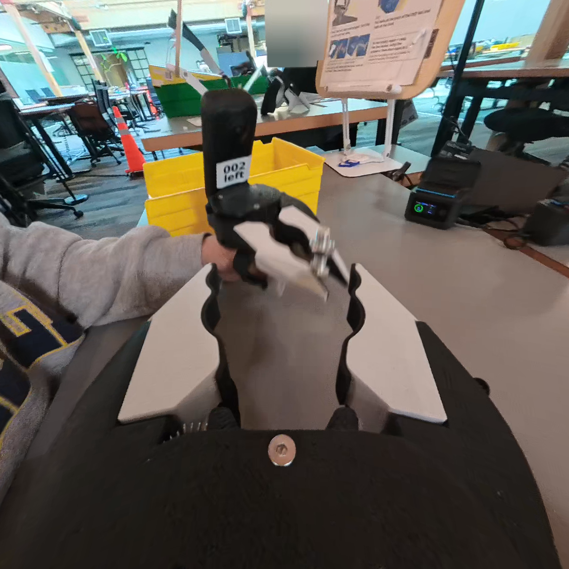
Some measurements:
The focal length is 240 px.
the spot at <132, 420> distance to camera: 6.0 cm
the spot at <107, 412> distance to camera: 6.1 cm
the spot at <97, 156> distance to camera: 383.2 cm
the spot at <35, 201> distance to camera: 219.7 cm
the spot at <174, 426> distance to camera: 6.2 cm
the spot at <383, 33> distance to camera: 49.8 cm
